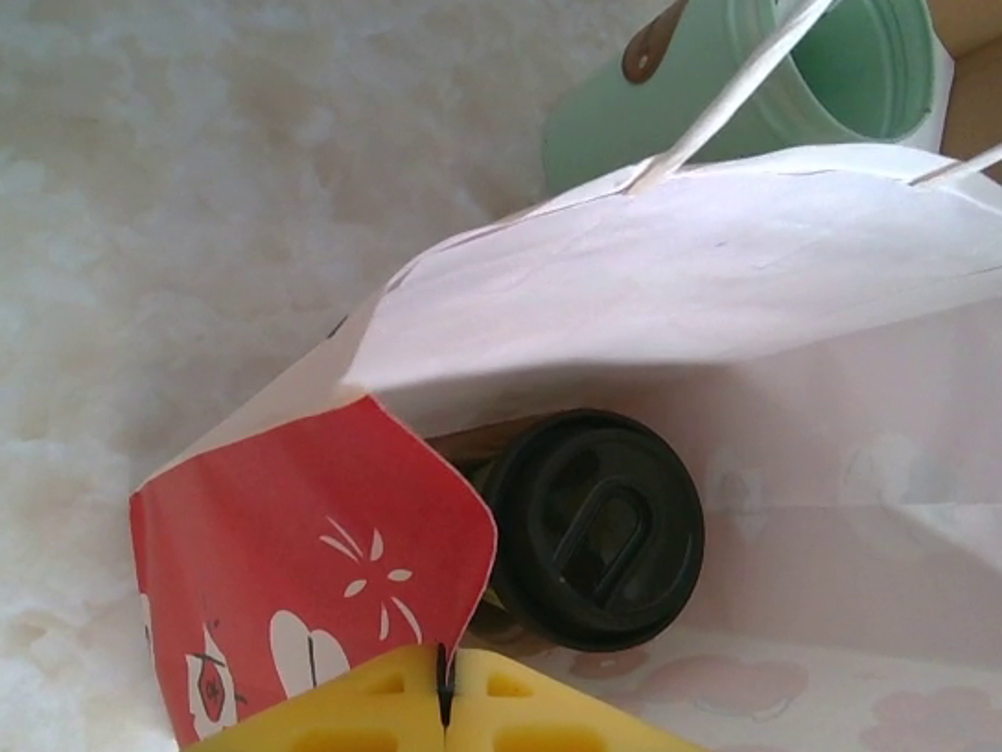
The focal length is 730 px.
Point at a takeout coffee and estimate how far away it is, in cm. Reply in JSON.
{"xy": [592, 528], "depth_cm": 25.4}
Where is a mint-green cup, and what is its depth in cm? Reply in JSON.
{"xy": [619, 120], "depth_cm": 35.8}
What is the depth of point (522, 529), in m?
0.25
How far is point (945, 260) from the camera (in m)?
0.16
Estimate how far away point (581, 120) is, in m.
0.39
